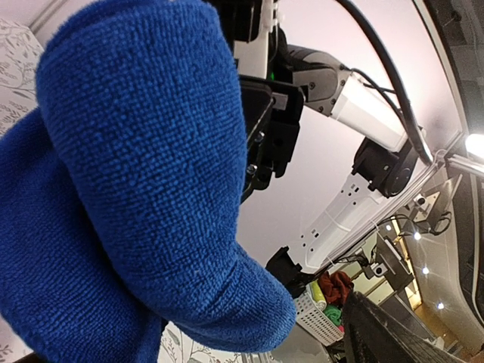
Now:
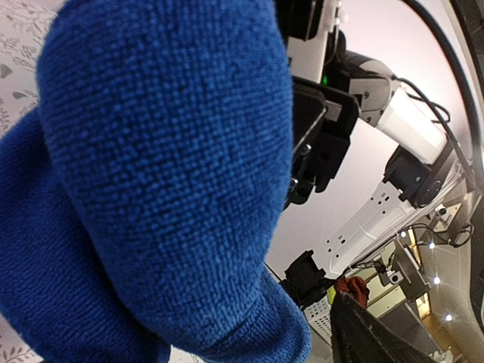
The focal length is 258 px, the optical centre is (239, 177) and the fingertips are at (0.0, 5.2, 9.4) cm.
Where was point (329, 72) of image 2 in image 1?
[274, 68]
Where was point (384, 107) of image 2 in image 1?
[334, 95]
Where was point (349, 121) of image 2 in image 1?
[296, 108]
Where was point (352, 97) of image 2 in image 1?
[296, 87]
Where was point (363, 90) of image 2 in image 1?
[308, 81]
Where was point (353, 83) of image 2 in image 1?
[297, 75]
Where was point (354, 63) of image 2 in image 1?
[297, 57]
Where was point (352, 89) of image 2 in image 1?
[296, 81]
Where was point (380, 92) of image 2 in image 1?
[327, 82]
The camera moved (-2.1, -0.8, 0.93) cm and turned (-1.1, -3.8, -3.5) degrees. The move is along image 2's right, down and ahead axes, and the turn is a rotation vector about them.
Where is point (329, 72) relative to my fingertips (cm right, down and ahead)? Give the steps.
Match in image 1: (274, 68)
Lens distortion: too large to triangulate
Estimated depth: about 19.7 cm
Right of the camera: about 7.6 cm
Down from the camera: about -8.9 cm
From the fingertips = (right, down, depth) - fingertips = (7.6, -8.9, 19.7) - (0.0, 5.2, 9.4) = (7.6, -14.1, 10.3) cm
If I closed now, would that point be between the fingertips? no
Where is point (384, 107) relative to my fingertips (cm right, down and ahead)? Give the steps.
Match in image 1: (334, 95)
Lens distortion: too large to triangulate
Estimated depth: about 20.8 cm
Right of the camera: about 13.4 cm
Down from the camera: about -6.6 cm
From the fingertips = (right, down, depth) - fingertips = (13.4, -6.6, 20.8) - (0.0, 5.2, 9.4) = (13.4, -11.8, 11.4) cm
If I closed now, would that point be between the fingertips? no
